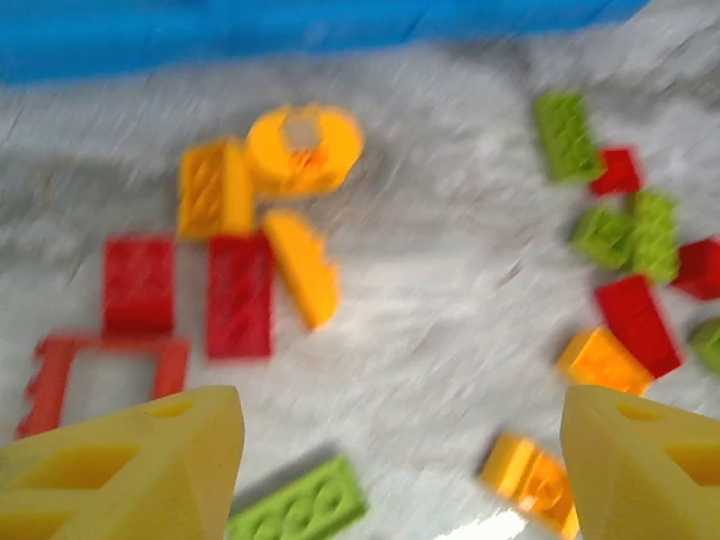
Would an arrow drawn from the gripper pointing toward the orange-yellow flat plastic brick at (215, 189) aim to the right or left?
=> left
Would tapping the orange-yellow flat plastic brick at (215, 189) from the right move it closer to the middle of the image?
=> no
